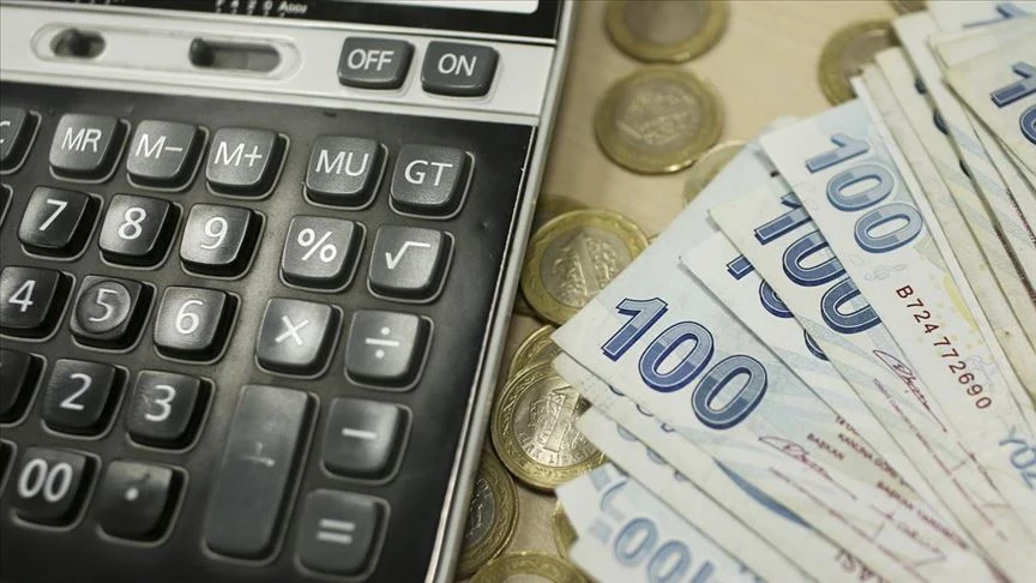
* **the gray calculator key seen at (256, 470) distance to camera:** 22.3 cm.
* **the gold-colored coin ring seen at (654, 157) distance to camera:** 28.0 cm.
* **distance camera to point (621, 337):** 25.2 cm.
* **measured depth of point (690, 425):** 24.3 cm.
